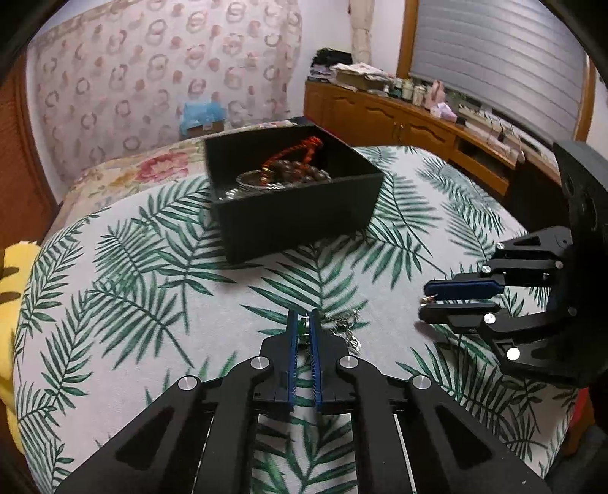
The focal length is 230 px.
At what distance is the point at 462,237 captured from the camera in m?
0.214

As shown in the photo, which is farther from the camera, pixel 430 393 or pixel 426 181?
pixel 426 181

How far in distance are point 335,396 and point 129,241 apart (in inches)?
8.49

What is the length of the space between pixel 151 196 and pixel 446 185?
1.300 ft

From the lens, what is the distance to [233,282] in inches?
6.25

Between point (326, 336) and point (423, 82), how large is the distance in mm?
2084

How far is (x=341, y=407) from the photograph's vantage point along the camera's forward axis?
0.066m

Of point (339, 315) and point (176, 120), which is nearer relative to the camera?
point (339, 315)

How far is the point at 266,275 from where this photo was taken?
16.5 centimetres

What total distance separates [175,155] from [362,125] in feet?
4.162

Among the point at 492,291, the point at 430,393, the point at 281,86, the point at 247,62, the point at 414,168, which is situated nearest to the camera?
the point at 430,393

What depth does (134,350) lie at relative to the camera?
0.115 m

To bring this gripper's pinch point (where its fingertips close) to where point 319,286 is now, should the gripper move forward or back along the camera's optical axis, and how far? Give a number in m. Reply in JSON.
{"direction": "forward", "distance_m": 0.031}

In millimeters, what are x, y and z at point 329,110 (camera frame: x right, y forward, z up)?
(216, 1682, 1256)

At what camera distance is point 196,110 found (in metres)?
1.468

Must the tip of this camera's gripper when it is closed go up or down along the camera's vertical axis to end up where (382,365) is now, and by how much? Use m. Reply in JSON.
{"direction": "down", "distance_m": 0.030}

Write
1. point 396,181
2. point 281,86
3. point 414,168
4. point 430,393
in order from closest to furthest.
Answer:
point 430,393
point 396,181
point 414,168
point 281,86

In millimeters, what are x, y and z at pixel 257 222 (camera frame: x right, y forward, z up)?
(-30, 149, 23)

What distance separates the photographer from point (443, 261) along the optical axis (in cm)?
18.8

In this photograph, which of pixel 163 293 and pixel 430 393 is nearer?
pixel 430 393

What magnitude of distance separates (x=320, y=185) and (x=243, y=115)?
80.56 inches

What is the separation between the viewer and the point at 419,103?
1237 mm

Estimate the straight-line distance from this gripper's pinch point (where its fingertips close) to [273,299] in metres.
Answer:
0.030

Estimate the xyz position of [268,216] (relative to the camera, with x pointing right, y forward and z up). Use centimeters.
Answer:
(-2.3, 14.9, 2.7)

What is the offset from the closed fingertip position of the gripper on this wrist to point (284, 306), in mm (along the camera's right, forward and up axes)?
(-12, 19, 4)

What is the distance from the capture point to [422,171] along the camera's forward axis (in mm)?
310

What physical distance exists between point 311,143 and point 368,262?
111 mm
